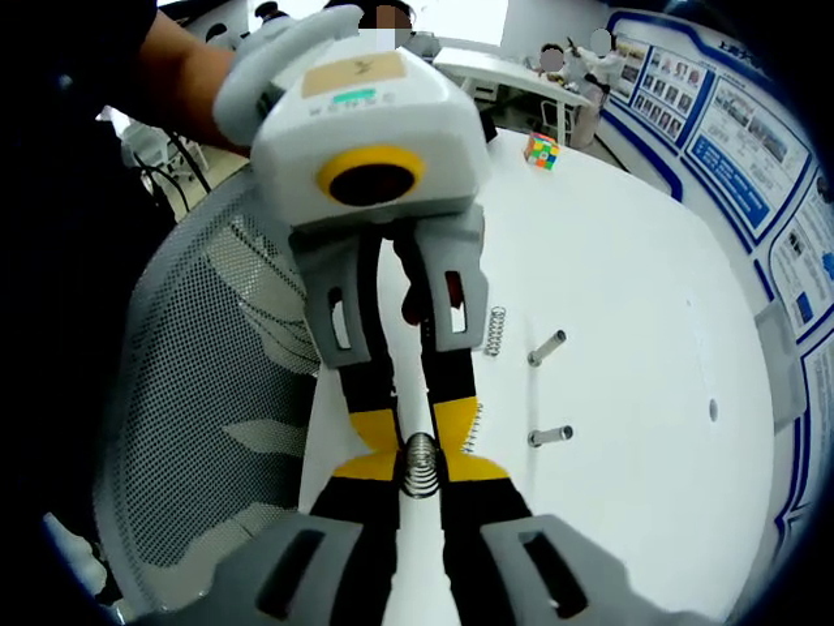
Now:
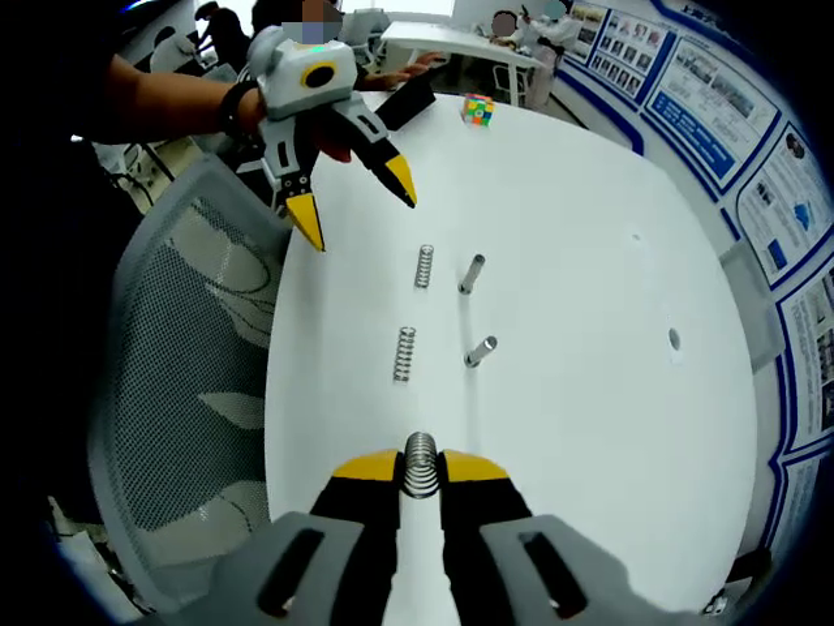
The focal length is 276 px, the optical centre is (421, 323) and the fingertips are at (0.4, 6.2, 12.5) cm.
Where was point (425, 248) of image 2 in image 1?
[497, 310]
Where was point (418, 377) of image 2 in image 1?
[480, 454]
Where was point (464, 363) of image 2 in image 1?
[527, 441]
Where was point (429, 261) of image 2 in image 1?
[500, 326]
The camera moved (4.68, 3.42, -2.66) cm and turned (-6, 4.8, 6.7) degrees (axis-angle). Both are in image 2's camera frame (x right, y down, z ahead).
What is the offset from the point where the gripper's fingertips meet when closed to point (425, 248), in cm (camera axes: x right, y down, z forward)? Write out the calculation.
In image 1: (497, 310)
Lens distortion: small
Corrected for the turn = (497, 310) rotated by (6, -4.8, -6.7) degrees = (470, 274)
Shift in x = 470 - 425 = 45 px
Pixels from centre = 470 - 421 = 49 px
Depth = (focal length * move right - pixels from centre * move ahead) / shift = (276 * 4.68 - 49 * (-2.66)) / 45 = (1291.68 - (-130.34)) / 45 = 1422.02 / 45 = 31.6 cm
Right of the camera: about 0.4 cm
Down from the camera: about -8.8 cm
From the fingertips = (right, down, depth) - fingertips = (0.4, -8.8, 31.6) - (0.4, 6.2, 12.5) = (0.0, -15.0, 19.1) cm
If I closed now, would that point be between the fingertips? no
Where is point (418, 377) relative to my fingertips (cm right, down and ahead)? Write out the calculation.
In image 1: (480, 454)
Lens distortion: too large to triangulate
Depth: about 26.2 cm
Right of the camera: about -0.3 cm
Down from the camera: about 5.3 cm
From the fingertips = (right, down, depth) - fingertips = (-0.3, 5.3, 26.2) - (0.4, 6.2, 12.5) = (-0.7, -0.9, 13.7) cm
If I closed now, would that point be between the fingertips? no
